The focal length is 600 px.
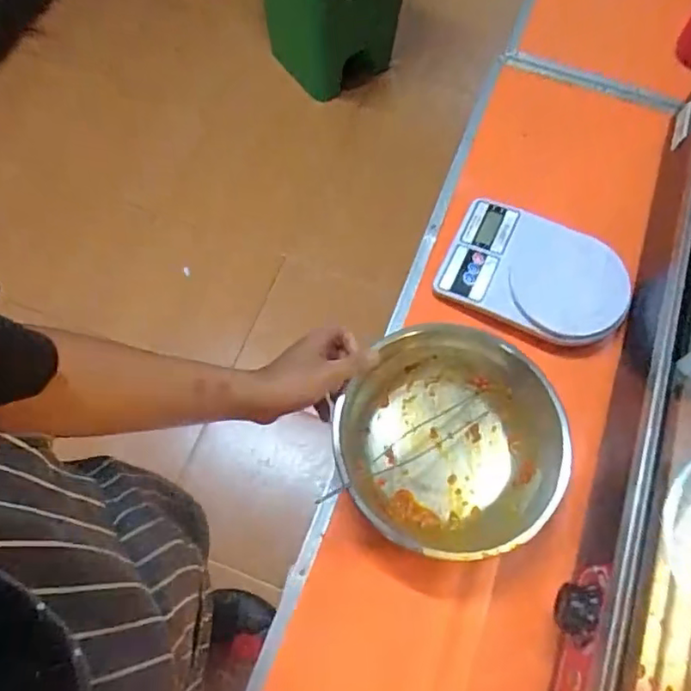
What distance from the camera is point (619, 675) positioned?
0.474 meters

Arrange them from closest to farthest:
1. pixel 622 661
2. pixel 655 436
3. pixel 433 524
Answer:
pixel 622 661 < pixel 655 436 < pixel 433 524

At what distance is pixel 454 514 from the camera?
0.633m

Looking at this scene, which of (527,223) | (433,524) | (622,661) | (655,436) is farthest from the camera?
(527,223)

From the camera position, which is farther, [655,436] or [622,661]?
[655,436]

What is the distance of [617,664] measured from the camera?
47.8 cm

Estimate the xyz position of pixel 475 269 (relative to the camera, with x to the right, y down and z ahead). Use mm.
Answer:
(160, -94, 733)

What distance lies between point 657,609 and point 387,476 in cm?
26.9

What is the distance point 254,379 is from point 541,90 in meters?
0.650

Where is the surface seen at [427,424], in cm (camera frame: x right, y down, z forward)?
(9.2, 8.8, 67.0)

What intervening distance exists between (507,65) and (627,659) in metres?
0.815

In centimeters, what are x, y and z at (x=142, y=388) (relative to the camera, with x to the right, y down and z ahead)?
(-17.7, 3.8, 52.0)

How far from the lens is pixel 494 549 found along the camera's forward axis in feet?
1.815

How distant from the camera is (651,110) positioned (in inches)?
33.90

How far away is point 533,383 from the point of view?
64.5cm

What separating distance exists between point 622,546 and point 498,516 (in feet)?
0.392

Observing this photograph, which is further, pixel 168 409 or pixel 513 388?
pixel 513 388

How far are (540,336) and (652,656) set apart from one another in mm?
346

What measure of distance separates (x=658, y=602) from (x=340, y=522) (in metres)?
0.297

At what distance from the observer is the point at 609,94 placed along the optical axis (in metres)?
0.887

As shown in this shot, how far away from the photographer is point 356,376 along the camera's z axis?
0.577 m

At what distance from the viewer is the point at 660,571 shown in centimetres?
51.2

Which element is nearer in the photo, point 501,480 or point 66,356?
point 66,356
